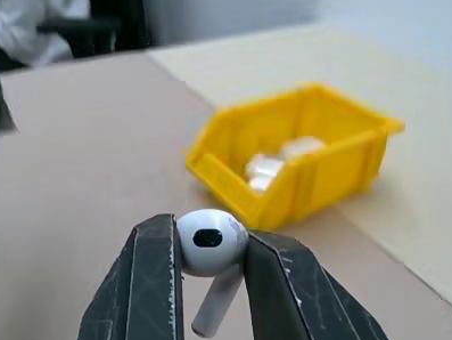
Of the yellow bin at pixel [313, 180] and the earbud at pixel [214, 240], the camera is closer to the earbud.
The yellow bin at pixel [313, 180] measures 18.3 cm across.
